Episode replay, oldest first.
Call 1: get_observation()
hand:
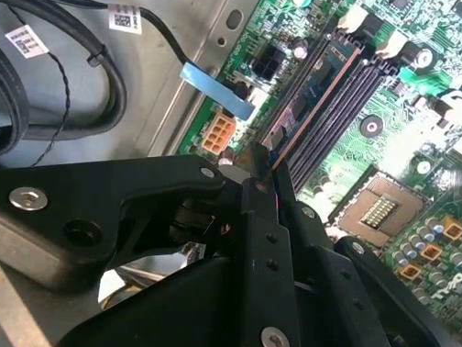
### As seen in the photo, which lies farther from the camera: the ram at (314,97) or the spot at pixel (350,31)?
ram at (314,97)

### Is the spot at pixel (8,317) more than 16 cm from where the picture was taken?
No.

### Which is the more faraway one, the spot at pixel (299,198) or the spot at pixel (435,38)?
spot at pixel (299,198)

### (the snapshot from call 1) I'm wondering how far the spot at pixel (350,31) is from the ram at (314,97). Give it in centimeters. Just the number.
3.3

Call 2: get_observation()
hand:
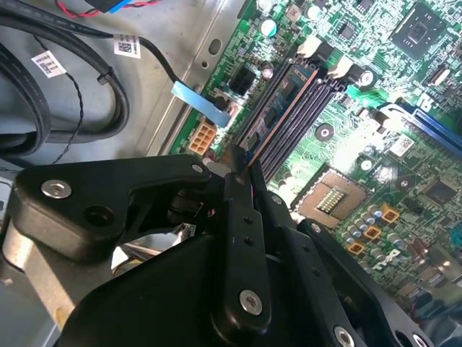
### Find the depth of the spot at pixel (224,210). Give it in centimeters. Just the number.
9.9

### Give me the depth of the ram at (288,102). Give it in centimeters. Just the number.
16.7

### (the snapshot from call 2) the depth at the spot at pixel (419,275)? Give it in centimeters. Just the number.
24.4

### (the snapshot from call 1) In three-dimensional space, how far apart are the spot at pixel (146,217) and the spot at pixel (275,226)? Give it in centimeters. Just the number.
3.5

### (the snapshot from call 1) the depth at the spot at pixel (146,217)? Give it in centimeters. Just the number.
9.5

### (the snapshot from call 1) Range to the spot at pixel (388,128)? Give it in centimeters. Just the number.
18.3

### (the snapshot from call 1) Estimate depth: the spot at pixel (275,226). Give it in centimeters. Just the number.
10.0

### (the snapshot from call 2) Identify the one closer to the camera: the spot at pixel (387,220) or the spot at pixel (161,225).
spot at pixel (161,225)

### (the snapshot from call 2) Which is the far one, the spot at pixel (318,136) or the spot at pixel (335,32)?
spot at pixel (318,136)

